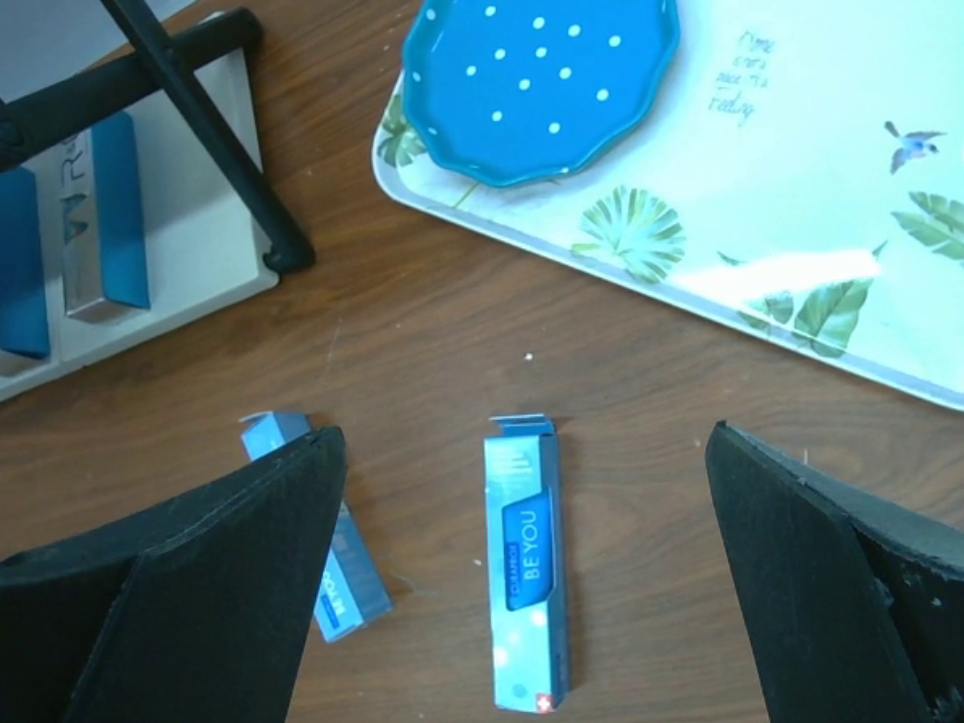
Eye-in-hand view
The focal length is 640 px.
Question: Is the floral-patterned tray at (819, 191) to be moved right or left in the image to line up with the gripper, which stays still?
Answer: Left.

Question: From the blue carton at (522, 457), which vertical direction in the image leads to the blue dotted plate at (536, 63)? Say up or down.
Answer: Up.

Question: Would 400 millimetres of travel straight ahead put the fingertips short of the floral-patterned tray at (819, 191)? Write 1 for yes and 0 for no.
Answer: 0

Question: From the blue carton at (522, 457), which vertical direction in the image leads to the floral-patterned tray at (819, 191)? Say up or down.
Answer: Up.

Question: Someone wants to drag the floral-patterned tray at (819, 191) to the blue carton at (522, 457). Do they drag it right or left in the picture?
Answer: Left.

